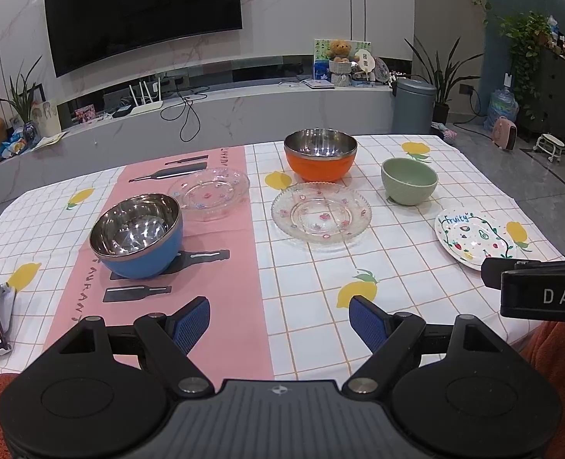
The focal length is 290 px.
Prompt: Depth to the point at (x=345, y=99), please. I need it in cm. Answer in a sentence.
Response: The point at (x=345, y=99) sits about 160.3 centimetres away.

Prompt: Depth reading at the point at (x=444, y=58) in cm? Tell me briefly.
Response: 166.8 centimetres, roughly.

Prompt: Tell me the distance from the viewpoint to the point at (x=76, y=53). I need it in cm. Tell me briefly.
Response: 119.0 centimetres.

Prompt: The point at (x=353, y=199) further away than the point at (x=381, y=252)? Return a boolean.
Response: true

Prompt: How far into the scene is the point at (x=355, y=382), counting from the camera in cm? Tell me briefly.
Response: Approximately 6.1 centimetres.

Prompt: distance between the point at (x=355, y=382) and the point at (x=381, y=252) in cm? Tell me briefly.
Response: Around 34.1 centimetres, point to point.

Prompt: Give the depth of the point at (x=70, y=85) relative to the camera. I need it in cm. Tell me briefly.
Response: Estimated at 137.2 centimetres.

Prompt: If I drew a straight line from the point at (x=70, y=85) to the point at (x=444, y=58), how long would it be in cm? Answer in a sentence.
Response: The distance is about 270.1 centimetres.

